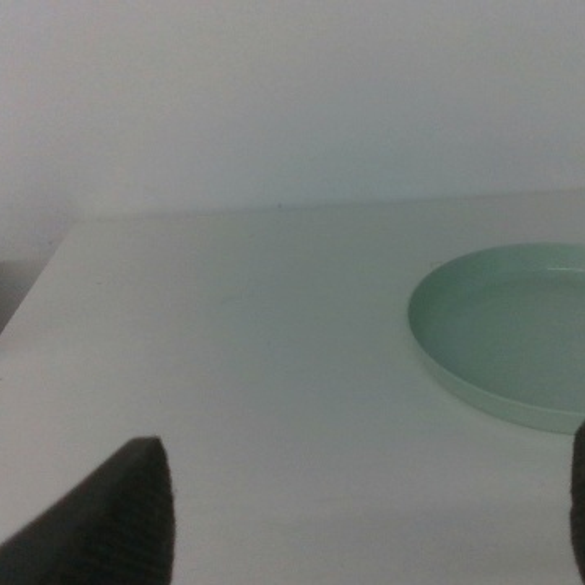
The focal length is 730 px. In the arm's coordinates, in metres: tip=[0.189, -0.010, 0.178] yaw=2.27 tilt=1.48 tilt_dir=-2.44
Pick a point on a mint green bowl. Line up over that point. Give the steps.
Mint green bowl: pixel (579, 332)
Where the gripper would land: below the image
Gap right in the image ≈ 0.128 m
Gap up in the image ≈ 0.283 m
Image right, in the arm's axes = (cos(yaw), sin(yaw)) = (cos(2.27), sin(2.27)) = (-0.644, 0.765)
Image up, in the arm's axes = (-sin(yaw), cos(yaw)) = (-0.765, -0.644)
Move = gap right · image right + gap up · image up = 0.128 · (-0.644, 0.765) + 0.283 · (-0.765, -0.644) = (-0.299, -0.084) m
New position = tip + move = (0.189, -0.010) + (-0.299, -0.084) = (-0.110, -0.094) m
Distance to move = √((-0.299)² + (-0.084)²) = 0.311 m
Lined up before moving (within 0.02 m)? 0.311 ≥ 0.02, so no
